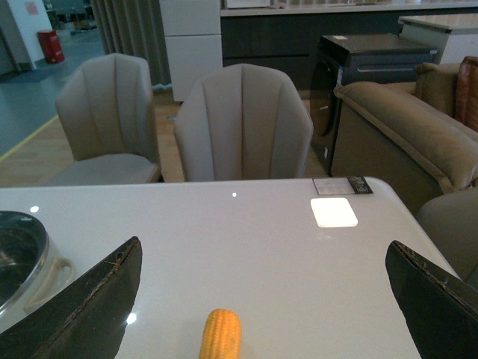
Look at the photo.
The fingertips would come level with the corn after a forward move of 5.8 inches.
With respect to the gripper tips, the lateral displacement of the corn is 1.2 inches to the left.
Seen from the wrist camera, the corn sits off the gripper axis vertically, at 10.9 inches down.
